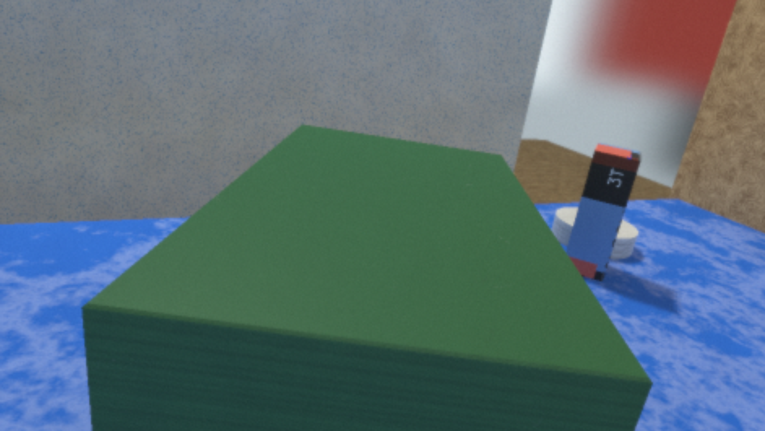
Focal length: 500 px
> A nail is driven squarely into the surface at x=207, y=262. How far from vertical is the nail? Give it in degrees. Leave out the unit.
0
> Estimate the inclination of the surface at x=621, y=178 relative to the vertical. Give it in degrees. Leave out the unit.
0
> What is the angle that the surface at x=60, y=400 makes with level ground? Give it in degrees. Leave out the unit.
0
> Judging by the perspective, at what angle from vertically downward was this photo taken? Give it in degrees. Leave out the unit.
69
